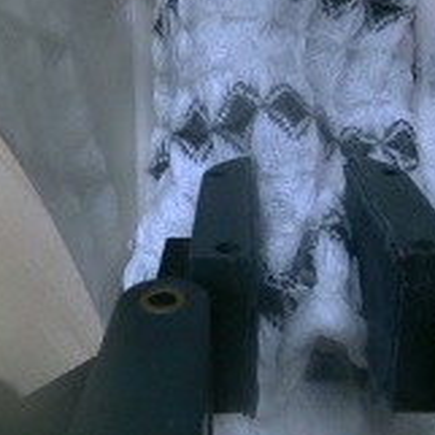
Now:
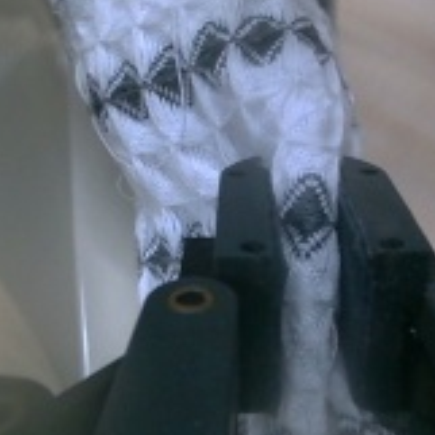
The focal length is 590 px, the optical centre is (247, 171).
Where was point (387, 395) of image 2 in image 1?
on the gripper
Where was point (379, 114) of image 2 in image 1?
out of view
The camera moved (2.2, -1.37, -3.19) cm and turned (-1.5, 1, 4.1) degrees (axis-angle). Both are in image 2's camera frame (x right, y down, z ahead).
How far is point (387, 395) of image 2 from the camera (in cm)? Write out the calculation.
Same point in image 1: it moves with the camera, so can't triangulate
Depth by eye ≈ 8.1 cm
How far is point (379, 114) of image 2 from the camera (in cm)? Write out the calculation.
Same point in image 1: out of view, so can't triangulate
Depth by eye ≈ 17.6 cm
